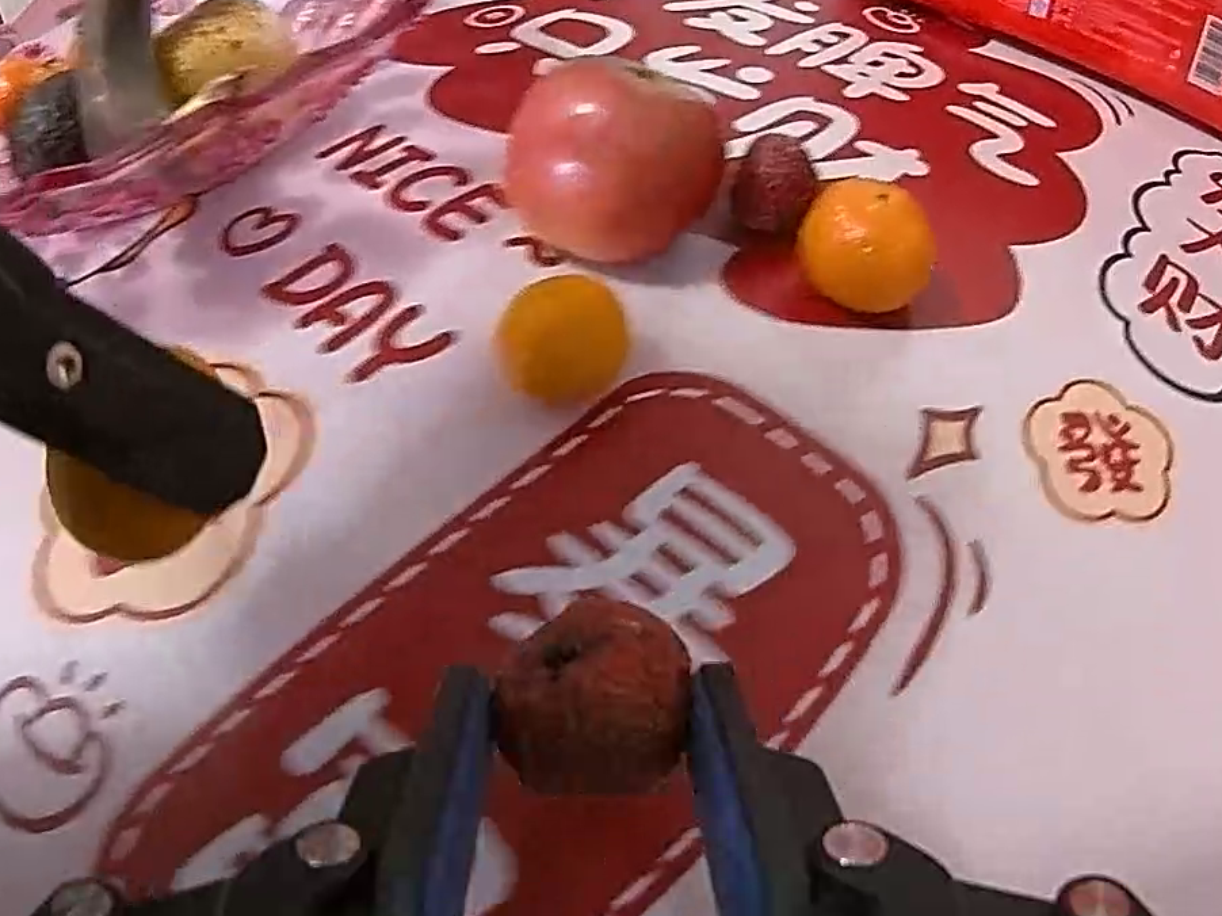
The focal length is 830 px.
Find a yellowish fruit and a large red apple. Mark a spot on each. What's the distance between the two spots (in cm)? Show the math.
Yellowish fruit: pixel (565, 329), depth ≈ 20.5 cm
Large red apple: pixel (618, 152), depth ≈ 21.8 cm
Gap in the image plane ≈ 5.5 cm
Depth gap = 21.8 - 20.5 = 1.3 cm
Straight-line distance = √(gap in the image plane² + depth gap²) = √(5.5² + 1.3²) = 5.7 cm
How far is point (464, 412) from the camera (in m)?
0.220
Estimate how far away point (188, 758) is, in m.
0.164
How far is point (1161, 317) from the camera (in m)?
0.240
